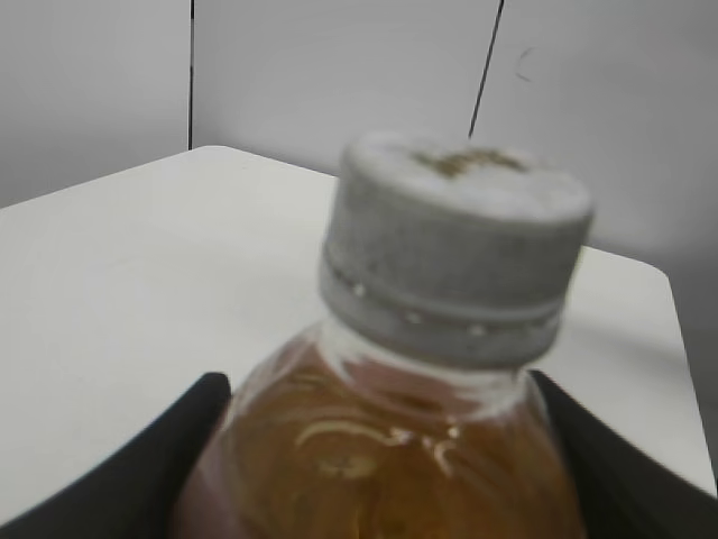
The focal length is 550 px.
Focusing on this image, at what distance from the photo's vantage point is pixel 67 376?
1.042 feet

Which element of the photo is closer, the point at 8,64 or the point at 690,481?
the point at 690,481

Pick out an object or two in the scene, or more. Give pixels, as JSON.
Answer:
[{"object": "cap", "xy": [456, 248]}, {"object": "bottle", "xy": [381, 448]}]

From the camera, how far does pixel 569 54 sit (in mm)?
598

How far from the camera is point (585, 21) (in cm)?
58.1

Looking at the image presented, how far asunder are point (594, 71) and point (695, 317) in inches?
12.23

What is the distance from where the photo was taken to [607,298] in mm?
525

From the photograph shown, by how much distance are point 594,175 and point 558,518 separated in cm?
60.4

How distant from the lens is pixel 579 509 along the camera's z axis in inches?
3.45

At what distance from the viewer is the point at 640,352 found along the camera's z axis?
0.448m

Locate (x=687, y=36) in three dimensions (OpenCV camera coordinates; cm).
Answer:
(32.6, -21.3, 55.3)

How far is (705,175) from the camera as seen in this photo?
59.3cm

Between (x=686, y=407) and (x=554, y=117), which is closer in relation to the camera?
(x=686, y=407)

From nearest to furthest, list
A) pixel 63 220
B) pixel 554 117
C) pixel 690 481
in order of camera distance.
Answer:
pixel 690 481 < pixel 63 220 < pixel 554 117

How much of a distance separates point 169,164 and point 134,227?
18.8 centimetres

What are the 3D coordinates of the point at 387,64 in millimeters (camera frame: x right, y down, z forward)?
(34, -224, 665)

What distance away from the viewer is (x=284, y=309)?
420 millimetres

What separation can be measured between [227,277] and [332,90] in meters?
0.346
